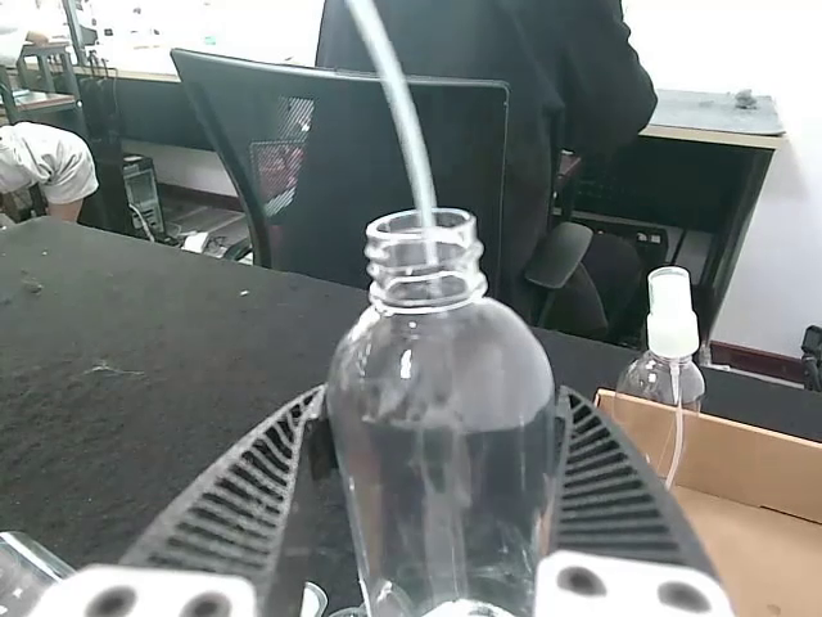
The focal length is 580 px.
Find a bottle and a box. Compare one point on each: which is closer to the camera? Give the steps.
Bottle: pixel (441, 399), depth: about 12.8 cm
Box: pixel (749, 481), depth: about 33.9 cm
Comparison: 12.8 < 33.9
Answer: bottle
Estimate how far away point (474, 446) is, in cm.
12.9
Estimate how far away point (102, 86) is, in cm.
211.7
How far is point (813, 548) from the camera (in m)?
0.318
